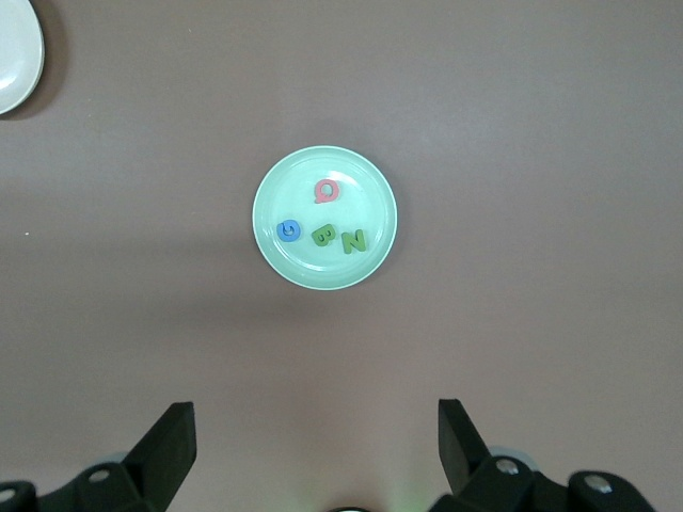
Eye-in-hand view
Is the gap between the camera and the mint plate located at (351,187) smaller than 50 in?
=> Yes.
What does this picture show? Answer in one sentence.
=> A mint-green plate holding four colourful letter-shaped pieces sits on a plain greyish surface, with part of a white dish at the upper left and black gripper fingers at the bottom.
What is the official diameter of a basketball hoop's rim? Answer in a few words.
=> 18 inches (about 46 cm)
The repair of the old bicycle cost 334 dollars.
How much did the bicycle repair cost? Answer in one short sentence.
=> The repair cost 334 dollars.
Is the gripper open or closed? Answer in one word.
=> Open
